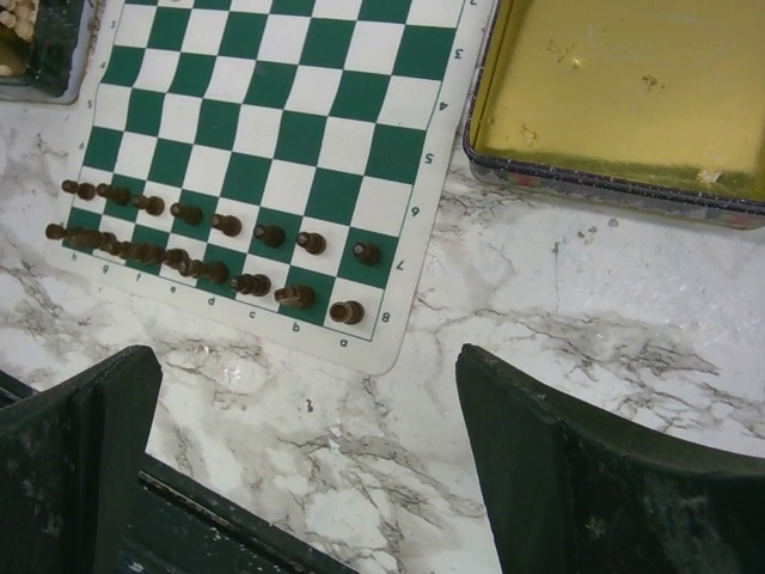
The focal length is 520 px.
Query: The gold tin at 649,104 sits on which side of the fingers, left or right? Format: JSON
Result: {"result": "right"}
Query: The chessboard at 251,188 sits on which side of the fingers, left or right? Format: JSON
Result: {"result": "left"}
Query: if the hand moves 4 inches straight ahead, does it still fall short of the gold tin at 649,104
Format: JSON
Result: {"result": true}
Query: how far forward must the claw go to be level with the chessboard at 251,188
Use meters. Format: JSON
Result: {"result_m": 0.235}
